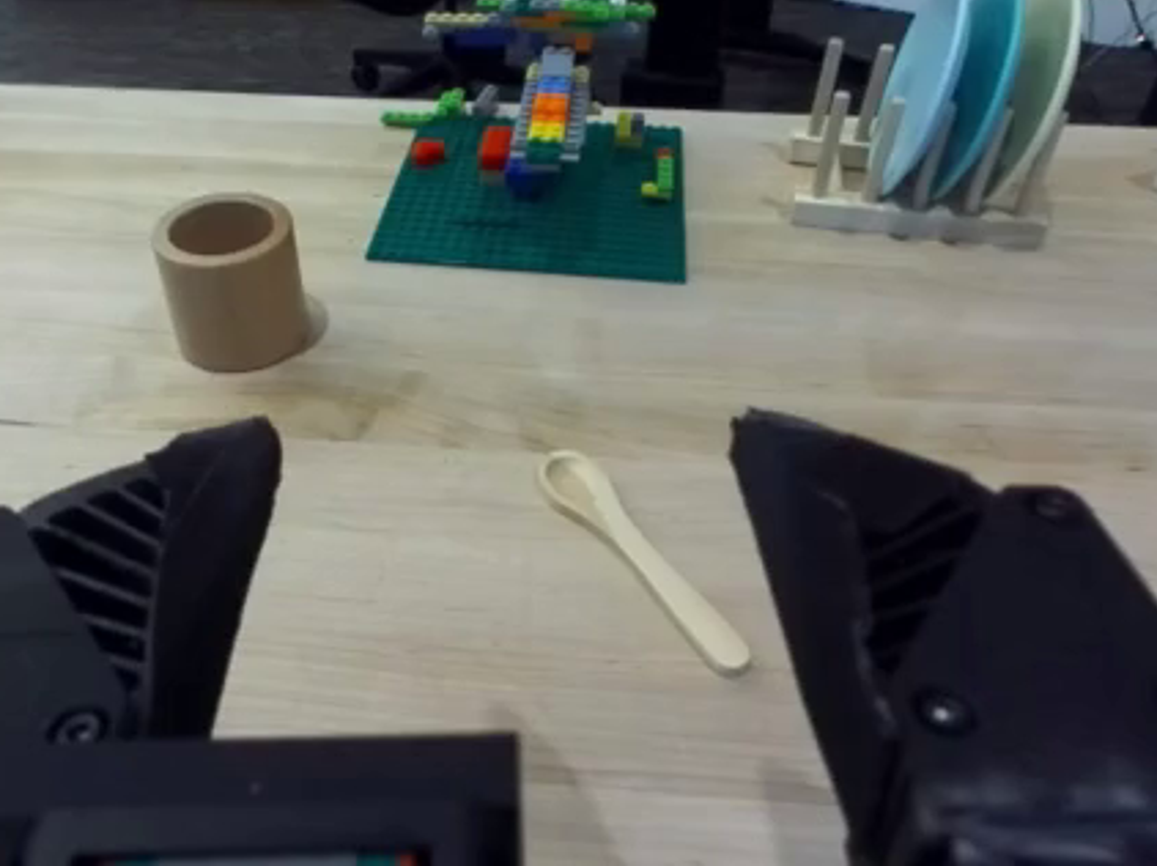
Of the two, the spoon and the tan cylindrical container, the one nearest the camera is the spoon.
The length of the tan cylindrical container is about 0.077 metres.
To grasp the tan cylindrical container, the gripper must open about 0.055 metres.
